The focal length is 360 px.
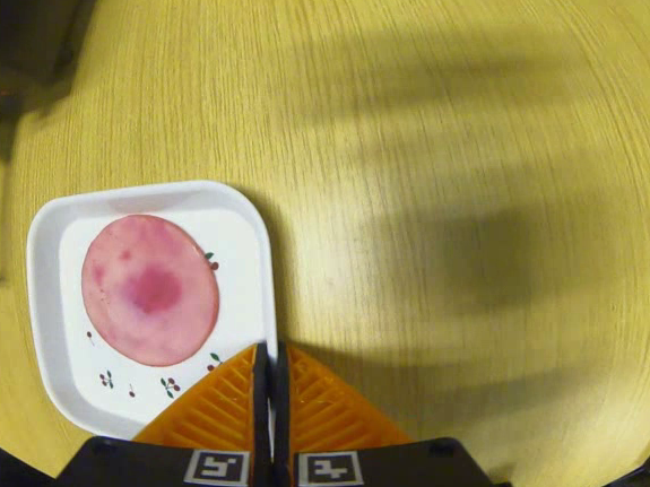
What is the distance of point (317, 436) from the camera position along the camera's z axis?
9.1 centimetres

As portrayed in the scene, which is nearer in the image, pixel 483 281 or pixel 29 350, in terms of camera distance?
pixel 483 281

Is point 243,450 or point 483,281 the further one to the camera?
point 483,281

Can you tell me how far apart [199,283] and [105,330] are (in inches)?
2.65

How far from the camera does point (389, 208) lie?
0.476 ft

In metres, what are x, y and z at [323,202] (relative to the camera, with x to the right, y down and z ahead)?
(0.000, -0.019, 0.149)

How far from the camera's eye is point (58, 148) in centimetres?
17.3

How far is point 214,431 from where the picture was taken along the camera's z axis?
89 millimetres

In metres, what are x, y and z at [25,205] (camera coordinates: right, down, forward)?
(-0.192, -0.022, 0.175)

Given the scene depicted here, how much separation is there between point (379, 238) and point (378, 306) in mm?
31

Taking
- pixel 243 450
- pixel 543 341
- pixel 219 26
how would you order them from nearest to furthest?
pixel 243 450 < pixel 543 341 < pixel 219 26

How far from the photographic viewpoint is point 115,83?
6.71 inches

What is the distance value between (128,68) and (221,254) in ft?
0.473

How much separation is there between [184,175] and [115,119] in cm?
6.7

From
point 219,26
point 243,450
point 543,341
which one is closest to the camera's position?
point 243,450

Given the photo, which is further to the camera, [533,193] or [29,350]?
[29,350]

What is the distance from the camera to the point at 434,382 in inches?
5.44

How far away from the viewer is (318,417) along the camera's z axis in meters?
0.100

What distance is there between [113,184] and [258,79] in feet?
0.319

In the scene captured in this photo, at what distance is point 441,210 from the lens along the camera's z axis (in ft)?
0.464

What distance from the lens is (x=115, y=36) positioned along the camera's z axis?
0.176 meters

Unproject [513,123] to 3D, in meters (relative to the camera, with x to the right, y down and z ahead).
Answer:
(0.086, -0.057, 0.139)

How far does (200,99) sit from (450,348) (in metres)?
0.175
